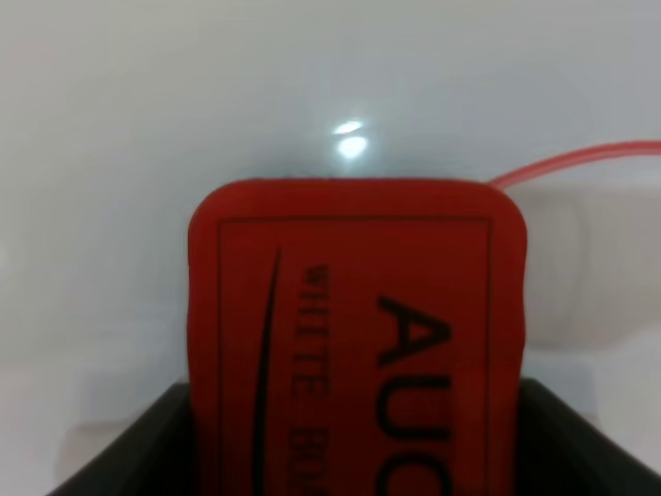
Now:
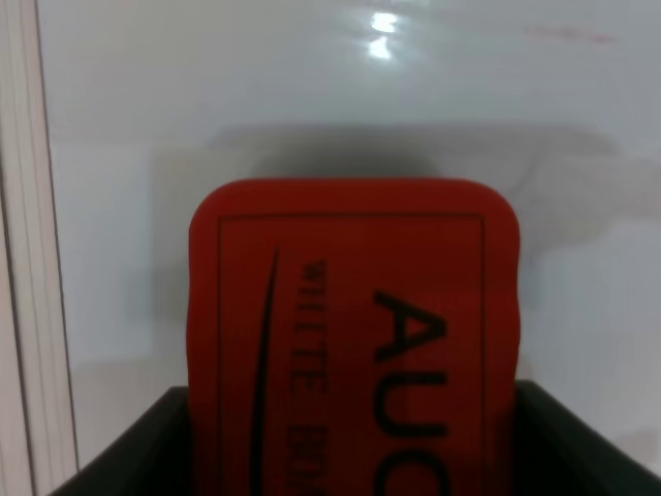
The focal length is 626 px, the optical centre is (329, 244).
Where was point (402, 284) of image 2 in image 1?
moved
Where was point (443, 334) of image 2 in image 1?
moved
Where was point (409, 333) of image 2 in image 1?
moved
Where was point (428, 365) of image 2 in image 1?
moved
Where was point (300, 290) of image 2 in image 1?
moved
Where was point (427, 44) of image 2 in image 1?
out of view
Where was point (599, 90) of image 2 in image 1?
out of view
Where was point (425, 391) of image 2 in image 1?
moved
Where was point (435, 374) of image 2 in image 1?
moved
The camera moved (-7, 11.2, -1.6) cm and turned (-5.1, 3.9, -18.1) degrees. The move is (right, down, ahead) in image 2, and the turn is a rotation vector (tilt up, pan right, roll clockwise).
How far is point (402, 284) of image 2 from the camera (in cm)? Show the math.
Match in image 1: it moved, so can't triangulate
Estimated depth ≈ 9.9 cm
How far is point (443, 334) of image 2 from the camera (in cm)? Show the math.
Match in image 1: it moved, so can't triangulate
Estimated depth ≈ 9.9 cm
